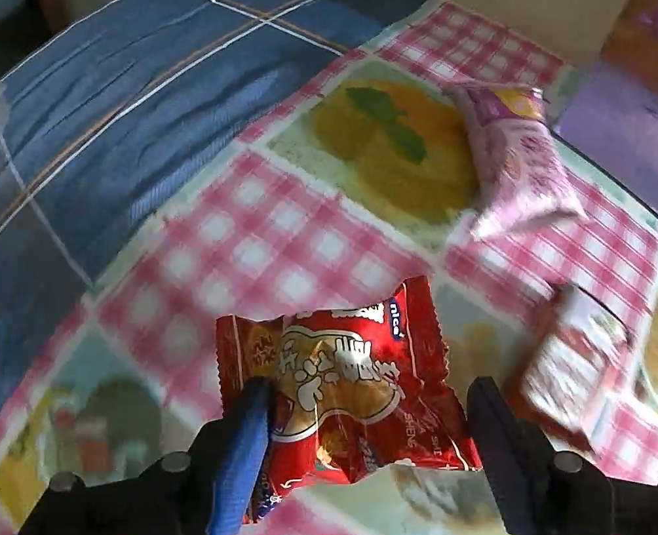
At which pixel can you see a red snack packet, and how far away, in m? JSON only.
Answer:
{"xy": [343, 389], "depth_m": 0.106}

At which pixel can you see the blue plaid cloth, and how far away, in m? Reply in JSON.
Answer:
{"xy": [107, 94], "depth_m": 0.247}

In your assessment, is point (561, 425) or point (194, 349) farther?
point (194, 349)

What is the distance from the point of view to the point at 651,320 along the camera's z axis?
0.182 meters

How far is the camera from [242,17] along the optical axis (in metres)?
0.289

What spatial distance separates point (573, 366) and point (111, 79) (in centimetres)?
35.0

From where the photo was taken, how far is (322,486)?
14.9cm

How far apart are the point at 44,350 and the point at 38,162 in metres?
0.137

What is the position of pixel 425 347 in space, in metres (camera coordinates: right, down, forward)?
(0.028, 0.024, 0.114)

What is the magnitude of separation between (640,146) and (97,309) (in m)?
0.339

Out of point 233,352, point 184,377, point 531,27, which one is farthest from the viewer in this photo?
point 531,27

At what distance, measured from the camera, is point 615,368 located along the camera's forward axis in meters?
0.146

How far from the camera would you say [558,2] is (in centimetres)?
25.1

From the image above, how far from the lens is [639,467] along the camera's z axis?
0.146 metres

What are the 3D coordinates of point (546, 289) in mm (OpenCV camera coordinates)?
(114, 11, 189)

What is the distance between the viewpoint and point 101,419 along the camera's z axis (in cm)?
15.6

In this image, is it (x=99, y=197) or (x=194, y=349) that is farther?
(x=99, y=197)

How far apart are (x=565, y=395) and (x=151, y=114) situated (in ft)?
0.928

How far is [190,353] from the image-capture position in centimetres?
17.2
